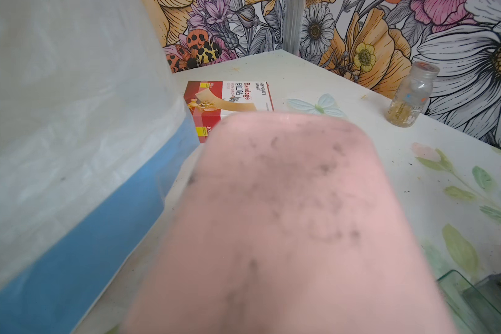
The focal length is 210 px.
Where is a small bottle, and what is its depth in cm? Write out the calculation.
Location: (415, 89)
Edges: (399, 87), (426, 101)
Span in the image = √((426 - 399)² + (101 - 87)²) = 30 px
Actual span ≈ 5.0 cm
Distance from the camera = focal length · actual span / span in the image = 210 · 5.0 / 30 = 35.0 cm
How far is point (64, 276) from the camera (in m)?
0.071
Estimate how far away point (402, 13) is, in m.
0.431
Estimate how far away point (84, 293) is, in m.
0.076
